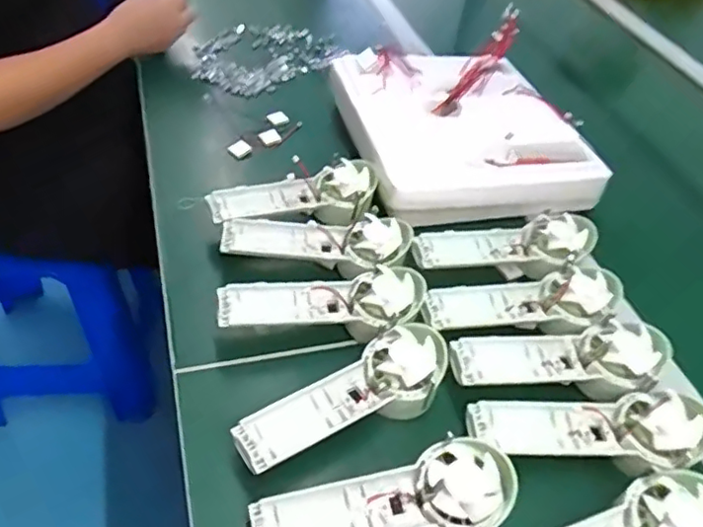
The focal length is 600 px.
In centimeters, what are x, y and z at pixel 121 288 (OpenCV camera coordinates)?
(-43.3, 4.7, 111.2)

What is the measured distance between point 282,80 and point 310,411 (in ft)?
1.673

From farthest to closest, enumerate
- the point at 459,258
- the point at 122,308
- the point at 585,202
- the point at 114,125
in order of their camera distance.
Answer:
the point at 122,308 > the point at 114,125 > the point at 585,202 > the point at 459,258

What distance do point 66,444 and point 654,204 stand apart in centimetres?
117.4

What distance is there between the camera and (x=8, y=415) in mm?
1165

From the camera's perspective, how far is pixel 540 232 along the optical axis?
600 millimetres

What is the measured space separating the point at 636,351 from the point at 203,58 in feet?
2.178

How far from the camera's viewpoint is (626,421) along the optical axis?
18.89 inches

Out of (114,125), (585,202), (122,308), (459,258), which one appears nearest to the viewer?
(459,258)

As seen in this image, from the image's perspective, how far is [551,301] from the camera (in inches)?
22.02

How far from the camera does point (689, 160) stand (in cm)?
95.2

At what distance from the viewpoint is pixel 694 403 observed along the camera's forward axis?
0.473 m

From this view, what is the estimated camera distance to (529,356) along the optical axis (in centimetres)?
51.3

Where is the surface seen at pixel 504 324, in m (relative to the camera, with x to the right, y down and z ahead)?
(0.133, 0.053, 0.540)

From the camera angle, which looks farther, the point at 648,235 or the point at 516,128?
the point at 648,235

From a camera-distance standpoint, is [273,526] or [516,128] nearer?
[273,526]

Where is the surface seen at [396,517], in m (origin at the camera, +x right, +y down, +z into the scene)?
(0.030, 0.174, 0.416)

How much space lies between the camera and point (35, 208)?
3.716 ft

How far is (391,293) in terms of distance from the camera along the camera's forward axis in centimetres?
52.4

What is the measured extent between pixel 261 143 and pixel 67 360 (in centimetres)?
70.9

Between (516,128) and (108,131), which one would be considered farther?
(108,131)

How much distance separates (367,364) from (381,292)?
6.8 cm

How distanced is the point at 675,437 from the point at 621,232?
63.9 centimetres
